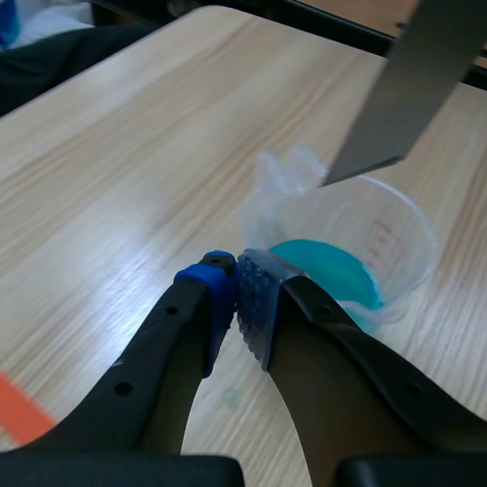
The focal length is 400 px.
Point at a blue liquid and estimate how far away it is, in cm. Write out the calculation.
Pixel: (345, 278)
Edge pixels: (294, 240), (382, 305)
Apparent size = √((382 - 294)² + (305 - 240)²) = 109 px
Real size ≈ 6.6 cm
Distance from the camera = focal length × real size / apparent size = 400 × 6.6 / 109 = 24.2 cm
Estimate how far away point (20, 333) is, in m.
0.252
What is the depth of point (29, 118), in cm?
38.8
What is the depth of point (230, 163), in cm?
35.8
